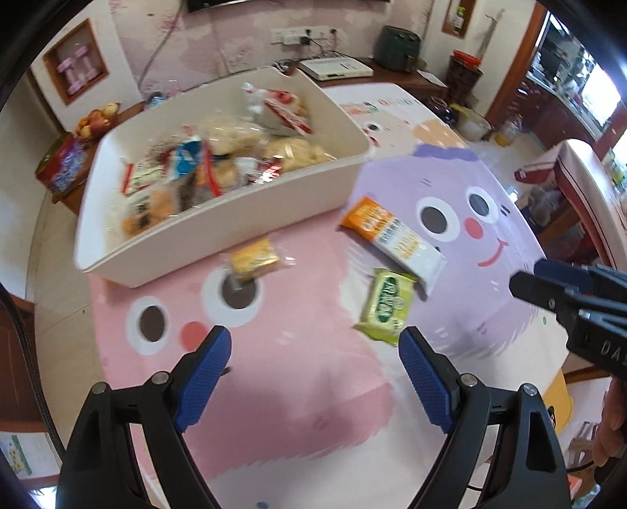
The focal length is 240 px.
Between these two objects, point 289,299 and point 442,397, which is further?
point 289,299

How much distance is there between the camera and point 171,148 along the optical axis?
0.891ft

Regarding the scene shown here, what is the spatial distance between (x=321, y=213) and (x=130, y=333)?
0.878 ft

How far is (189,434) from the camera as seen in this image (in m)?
0.178

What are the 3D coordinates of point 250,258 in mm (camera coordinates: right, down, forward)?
(-59, -7, 229)

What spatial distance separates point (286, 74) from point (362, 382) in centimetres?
132.0

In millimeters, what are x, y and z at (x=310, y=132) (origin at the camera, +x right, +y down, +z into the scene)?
(-2, -188, 306)

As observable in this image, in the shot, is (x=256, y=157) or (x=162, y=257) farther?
(x=256, y=157)

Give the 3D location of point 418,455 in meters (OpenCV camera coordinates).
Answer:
(0.111, 0.199, 0.174)

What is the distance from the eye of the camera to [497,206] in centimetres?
29.0

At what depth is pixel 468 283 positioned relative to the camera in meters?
0.244

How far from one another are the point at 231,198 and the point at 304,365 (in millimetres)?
161

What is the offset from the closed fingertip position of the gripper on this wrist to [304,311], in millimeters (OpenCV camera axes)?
(-7, 10, 101)

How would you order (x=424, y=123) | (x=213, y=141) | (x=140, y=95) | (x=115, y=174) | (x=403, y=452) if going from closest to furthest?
(x=403, y=452)
(x=213, y=141)
(x=115, y=174)
(x=424, y=123)
(x=140, y=95)

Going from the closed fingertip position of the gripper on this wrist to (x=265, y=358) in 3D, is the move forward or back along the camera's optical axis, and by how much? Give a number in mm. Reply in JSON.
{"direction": "forward", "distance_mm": 83}

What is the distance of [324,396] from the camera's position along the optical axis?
20.1 cm

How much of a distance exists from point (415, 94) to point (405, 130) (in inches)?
46.24

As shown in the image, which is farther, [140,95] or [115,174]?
[140,95]

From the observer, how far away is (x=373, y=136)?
0.328 meters

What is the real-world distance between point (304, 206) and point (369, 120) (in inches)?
9.50

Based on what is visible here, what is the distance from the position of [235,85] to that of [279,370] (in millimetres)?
382

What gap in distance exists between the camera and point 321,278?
244mm

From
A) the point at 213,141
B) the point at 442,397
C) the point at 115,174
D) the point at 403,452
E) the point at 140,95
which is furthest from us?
the point at 140,95

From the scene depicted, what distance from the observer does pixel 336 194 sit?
23.6cm

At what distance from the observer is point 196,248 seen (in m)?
0.217

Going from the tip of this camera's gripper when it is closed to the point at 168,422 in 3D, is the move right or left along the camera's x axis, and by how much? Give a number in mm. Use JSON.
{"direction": "left", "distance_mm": 41}

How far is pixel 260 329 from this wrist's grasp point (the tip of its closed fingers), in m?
0.109
